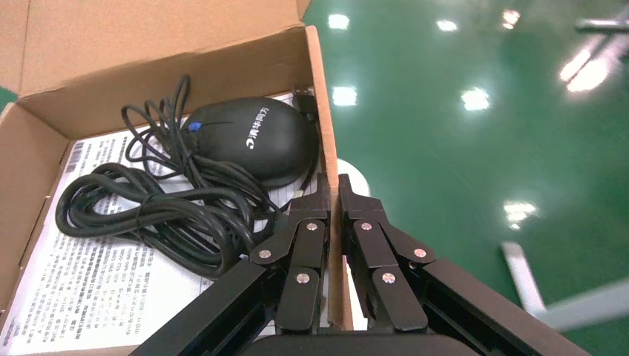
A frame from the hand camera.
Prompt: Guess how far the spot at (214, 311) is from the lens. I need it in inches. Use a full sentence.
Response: The camera sees the spot at (214, 311) at a depth of 3.1 in.

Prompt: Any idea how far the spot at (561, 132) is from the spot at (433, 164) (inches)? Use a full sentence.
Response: The actual distance between the spot at (561, 132) and the spot at (433, 164) is close to 23.7 in.

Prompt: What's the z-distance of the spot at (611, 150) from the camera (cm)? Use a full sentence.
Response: The depth of the spot at (611, 150) is 128.1 cm.

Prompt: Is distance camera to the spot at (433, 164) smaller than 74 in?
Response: yep

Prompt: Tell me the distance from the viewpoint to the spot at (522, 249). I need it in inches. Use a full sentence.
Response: The camera sees the spot at (522, 249) at a depth of 40.8 in.

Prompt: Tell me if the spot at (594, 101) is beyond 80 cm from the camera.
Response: yep

